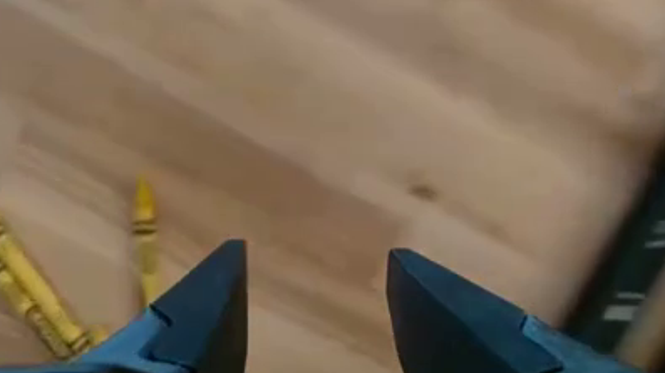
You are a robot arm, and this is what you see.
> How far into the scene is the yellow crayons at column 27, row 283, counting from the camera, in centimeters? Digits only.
22.6
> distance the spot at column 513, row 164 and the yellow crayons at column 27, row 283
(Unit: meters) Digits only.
0.224
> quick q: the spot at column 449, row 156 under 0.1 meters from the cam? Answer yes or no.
No.
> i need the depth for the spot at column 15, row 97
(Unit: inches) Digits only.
8.5
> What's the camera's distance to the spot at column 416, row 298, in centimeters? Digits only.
9.2
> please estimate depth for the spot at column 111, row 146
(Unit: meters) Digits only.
0.226
